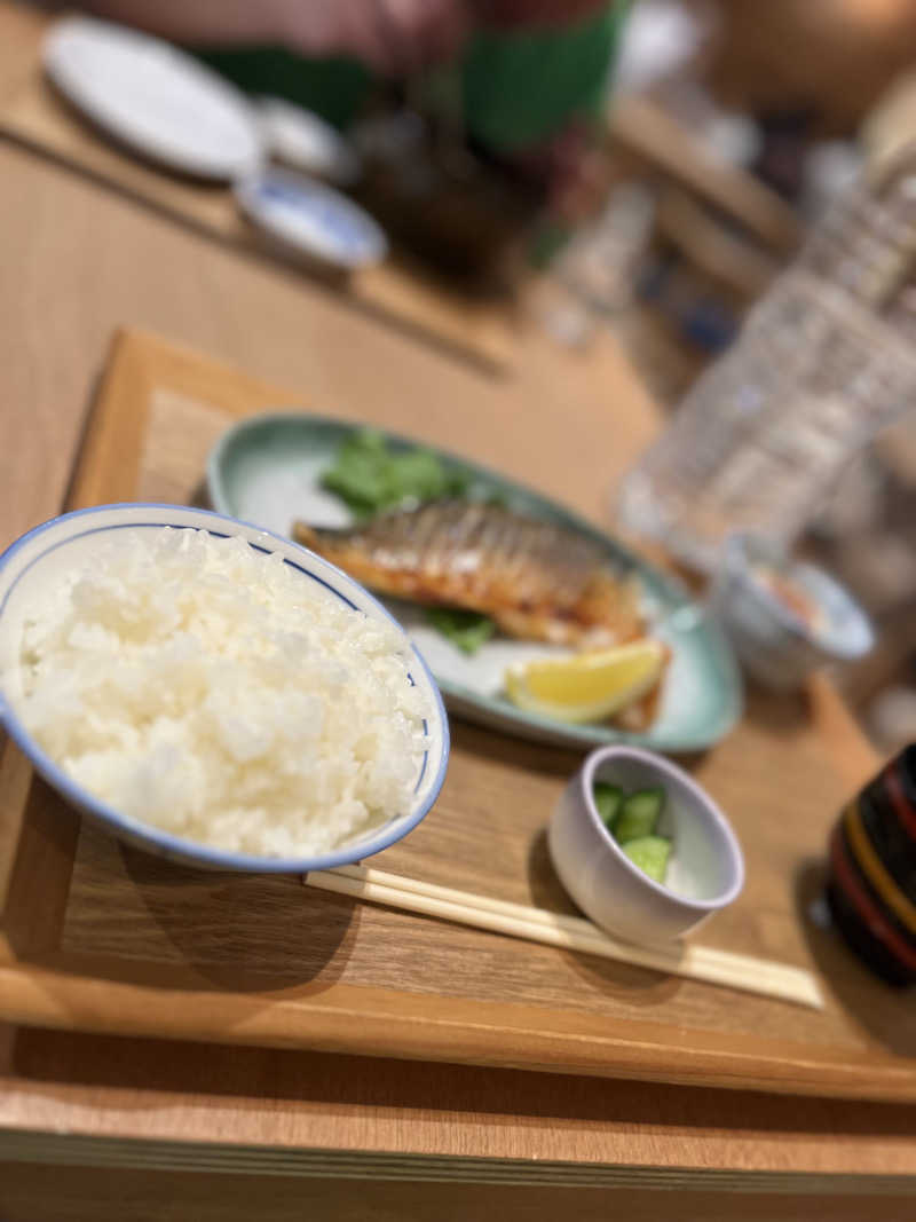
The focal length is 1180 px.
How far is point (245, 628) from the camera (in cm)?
33.9
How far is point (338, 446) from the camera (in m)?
0.541
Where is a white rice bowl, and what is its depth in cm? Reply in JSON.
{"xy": [221, 695], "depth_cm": 31.8}
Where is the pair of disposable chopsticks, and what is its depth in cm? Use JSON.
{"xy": [568, 931], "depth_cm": 39.8}
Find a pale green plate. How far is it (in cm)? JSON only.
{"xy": [472, 685], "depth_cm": 48.1}
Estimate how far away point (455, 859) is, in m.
0.402
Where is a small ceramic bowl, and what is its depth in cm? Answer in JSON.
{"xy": [623, 878], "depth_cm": 38.8}
